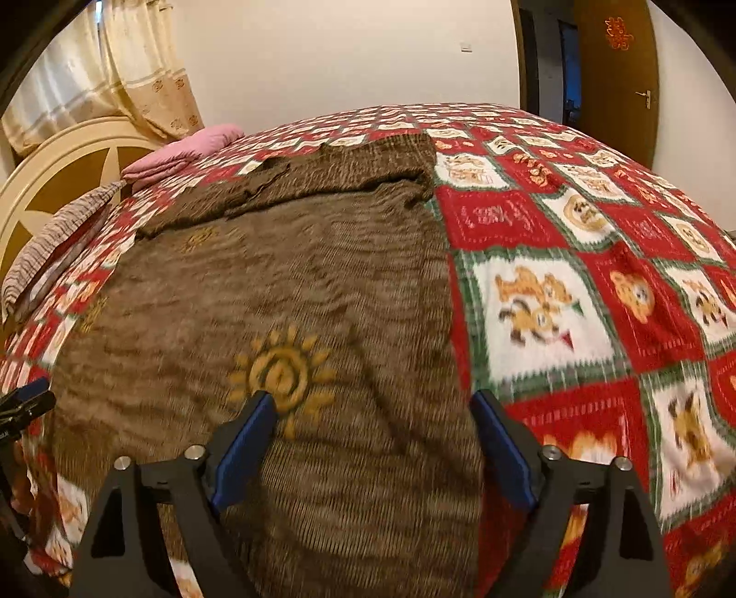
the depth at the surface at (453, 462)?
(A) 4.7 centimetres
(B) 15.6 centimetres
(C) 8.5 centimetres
C
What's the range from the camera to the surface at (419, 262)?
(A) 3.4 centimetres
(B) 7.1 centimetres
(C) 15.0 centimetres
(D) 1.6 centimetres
C
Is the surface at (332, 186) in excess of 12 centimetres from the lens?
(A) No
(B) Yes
B
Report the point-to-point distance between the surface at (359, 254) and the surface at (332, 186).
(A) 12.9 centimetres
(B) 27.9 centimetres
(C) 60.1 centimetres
A
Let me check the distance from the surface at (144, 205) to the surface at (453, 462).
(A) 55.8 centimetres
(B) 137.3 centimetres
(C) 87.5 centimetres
C
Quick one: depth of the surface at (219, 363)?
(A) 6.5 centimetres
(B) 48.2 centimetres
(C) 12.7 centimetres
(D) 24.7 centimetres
C
